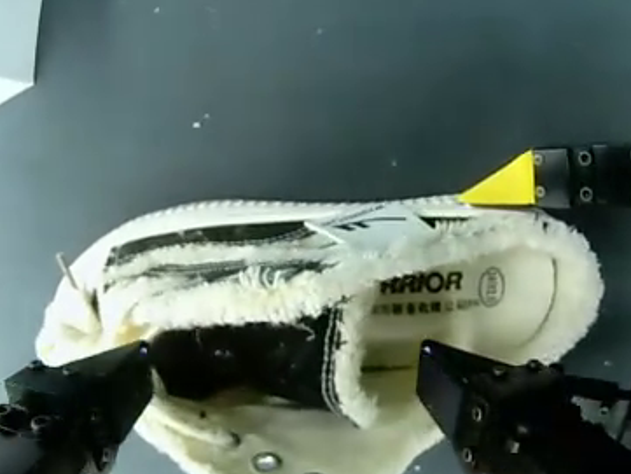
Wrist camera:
Input: How far from the camera would you say point (93,112) is? Report lengths in inches.
Output: 7.6 in
Input: How far from the camera would you say point (346,184) is? Report lengths in inches.
Output: 6.8 in
Input: How far from the camera would you say point (72,39) is? Report lengths in inches.
Output: 7.4 in
